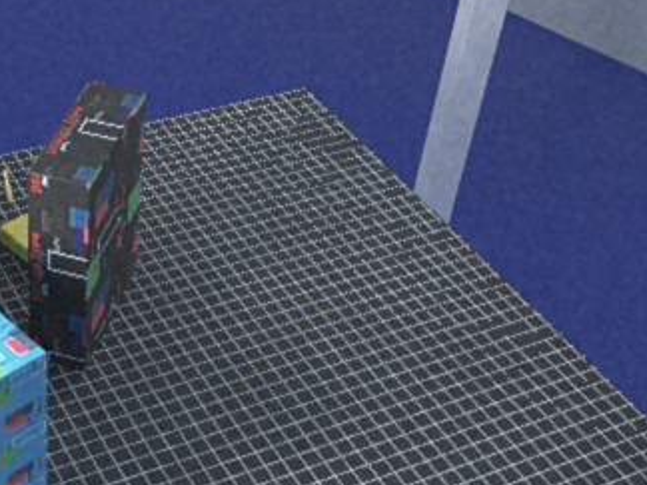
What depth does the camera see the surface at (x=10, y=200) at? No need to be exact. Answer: The surface at (x=10, y=200) sits about 1272 millimetres away.
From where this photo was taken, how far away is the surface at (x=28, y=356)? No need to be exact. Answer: 831 millimetres.
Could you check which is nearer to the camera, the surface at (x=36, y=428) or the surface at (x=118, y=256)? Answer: It's the surface at (x=36, y=428).
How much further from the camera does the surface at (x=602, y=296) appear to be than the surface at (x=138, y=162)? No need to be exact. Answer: It's 1622 millimetres farther away.
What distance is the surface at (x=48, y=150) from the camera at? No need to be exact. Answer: About 1000 millimetres.
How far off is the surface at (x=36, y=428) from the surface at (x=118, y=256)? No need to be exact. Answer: 284 millimetres or so.
